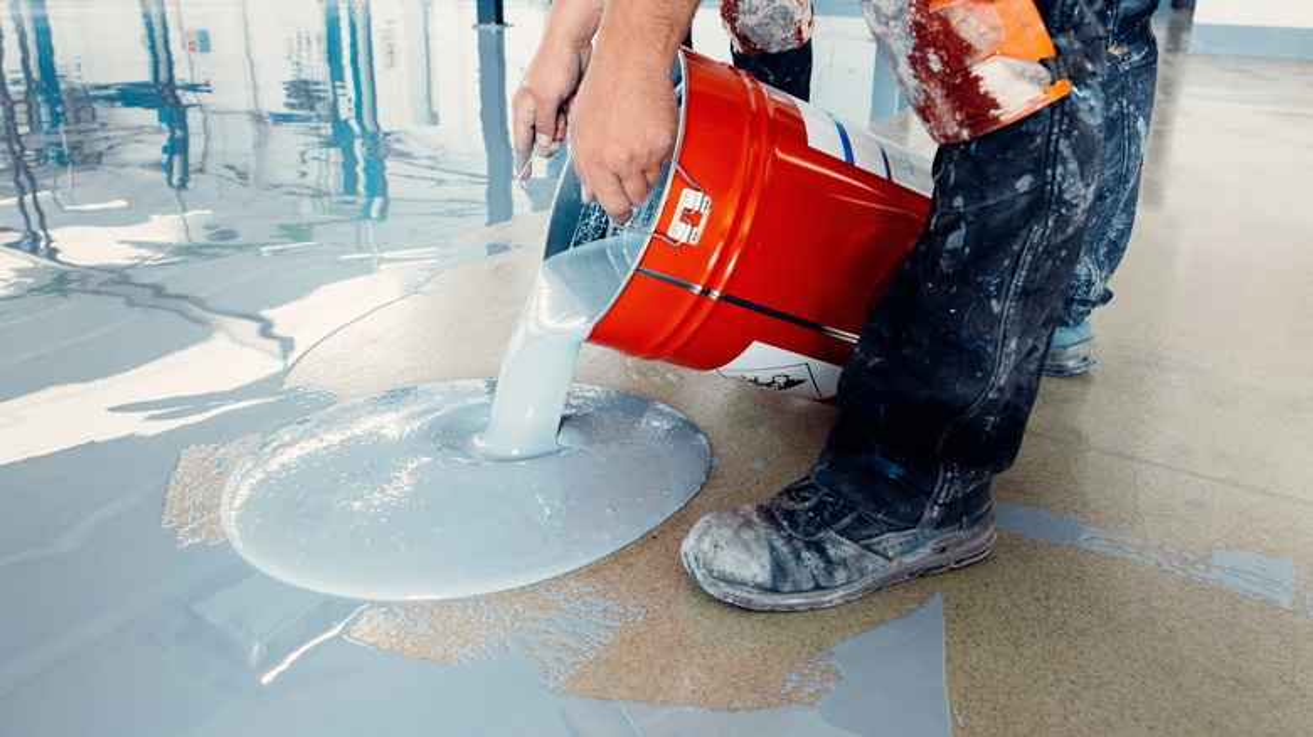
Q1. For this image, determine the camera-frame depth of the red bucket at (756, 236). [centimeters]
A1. 111.4 centimeters

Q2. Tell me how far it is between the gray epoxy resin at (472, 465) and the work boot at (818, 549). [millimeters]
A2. 363 millimeters

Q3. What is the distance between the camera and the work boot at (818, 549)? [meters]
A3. 1.053 meters

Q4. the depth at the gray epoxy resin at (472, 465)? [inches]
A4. 46.7 inches

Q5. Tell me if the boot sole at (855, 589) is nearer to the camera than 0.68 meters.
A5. No

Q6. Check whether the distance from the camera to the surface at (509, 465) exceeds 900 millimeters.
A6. Yes

